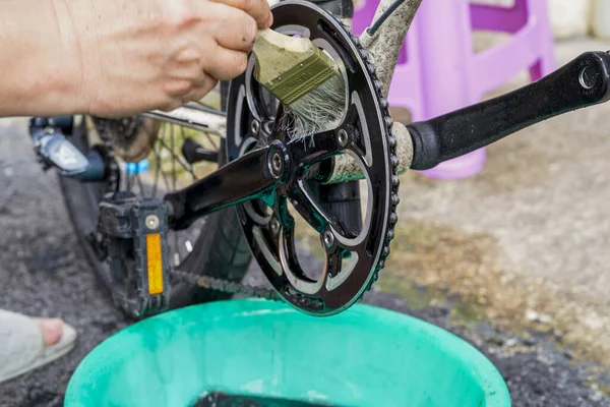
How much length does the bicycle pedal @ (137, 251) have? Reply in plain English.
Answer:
Taking its longest dimension, the bicycle pedal @ (137, 251) measures about 3.9 in.
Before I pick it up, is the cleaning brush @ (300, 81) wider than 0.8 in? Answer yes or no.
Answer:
Yes
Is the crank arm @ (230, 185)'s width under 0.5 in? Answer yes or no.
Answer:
No
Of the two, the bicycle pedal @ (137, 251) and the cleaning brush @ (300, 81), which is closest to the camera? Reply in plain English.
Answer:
The nearer to the camera, of the bicycle pedal @ (137, 251) and the cleaning brush @ (300, 81), is the cleaning brush.
